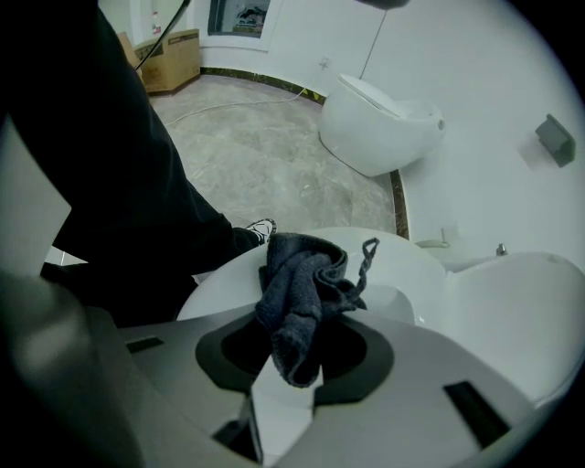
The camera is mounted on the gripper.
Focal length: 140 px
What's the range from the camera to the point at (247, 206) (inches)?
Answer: About 22.7 in.
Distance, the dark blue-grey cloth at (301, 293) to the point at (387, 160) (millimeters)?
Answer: About 920 mm.
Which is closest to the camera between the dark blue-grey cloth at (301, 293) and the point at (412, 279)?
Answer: The dark blue-grey cloth at (301, 293).
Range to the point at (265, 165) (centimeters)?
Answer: About 66.0 cm.
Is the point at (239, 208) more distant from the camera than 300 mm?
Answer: Yep.
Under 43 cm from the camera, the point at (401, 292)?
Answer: Yep.
